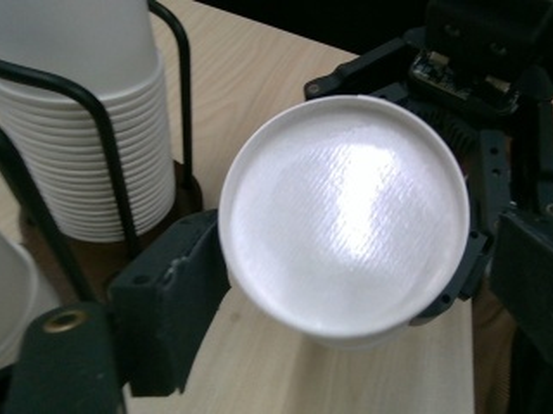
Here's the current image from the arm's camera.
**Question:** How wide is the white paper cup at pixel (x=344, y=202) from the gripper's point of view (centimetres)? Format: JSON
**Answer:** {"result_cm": 5.6}

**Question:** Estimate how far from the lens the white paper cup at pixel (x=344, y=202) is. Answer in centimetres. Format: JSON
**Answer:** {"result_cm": 8.8}

